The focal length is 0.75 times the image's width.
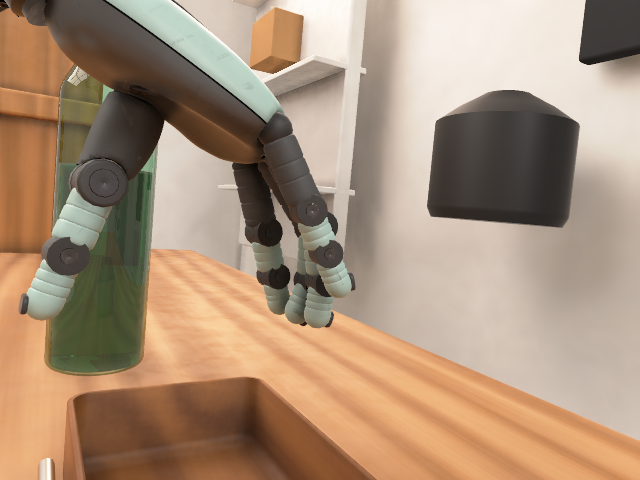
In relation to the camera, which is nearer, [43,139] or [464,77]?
[43,139]

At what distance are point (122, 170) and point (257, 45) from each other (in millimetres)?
1849

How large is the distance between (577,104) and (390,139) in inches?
26.92

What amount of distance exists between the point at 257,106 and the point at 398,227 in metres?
1.475

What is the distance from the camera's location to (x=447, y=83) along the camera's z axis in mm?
1469

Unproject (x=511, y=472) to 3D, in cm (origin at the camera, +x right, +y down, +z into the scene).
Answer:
(11.1, 13.4, 28.1)

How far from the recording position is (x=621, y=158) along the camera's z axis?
3.334 ft

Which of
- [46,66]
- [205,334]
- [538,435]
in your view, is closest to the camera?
[538,435]

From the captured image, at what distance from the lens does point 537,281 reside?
46.19 inches

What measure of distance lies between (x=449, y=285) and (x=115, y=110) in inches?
51.58

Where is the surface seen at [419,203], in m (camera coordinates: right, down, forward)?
(0.318, -0.117, 1.552)

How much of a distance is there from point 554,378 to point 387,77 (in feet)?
3.691

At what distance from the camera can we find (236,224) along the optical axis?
112.75 inches

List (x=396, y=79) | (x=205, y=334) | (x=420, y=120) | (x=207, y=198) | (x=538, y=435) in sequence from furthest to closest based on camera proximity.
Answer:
1. (x=207, y=198)
2. (x=396, y=79)
3. (x=420, y=120)
4. (x=205, y=334)
5. (x=538, y=435)

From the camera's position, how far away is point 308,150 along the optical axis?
5.751 ft

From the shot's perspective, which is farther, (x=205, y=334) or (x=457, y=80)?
(x=457, y=80)

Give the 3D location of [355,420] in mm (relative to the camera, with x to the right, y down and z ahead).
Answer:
(24, 124, 333)

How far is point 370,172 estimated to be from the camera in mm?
1792

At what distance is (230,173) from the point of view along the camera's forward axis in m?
2.816

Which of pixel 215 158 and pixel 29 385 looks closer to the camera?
pixel 29 385

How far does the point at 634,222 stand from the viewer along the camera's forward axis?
0.988 m

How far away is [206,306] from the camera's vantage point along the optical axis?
0.651 m

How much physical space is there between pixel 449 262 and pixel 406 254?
19.5 cm
